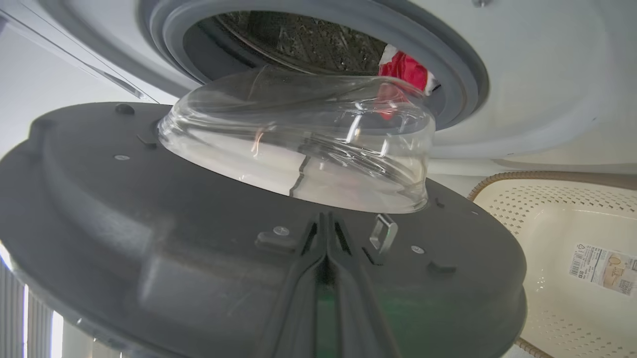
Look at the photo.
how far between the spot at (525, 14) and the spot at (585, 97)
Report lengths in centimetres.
approx 9.9cm
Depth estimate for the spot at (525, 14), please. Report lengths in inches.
3.9in or so.
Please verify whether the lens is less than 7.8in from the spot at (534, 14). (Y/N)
Y.
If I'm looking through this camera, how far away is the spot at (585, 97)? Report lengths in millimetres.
148mm, roughly.
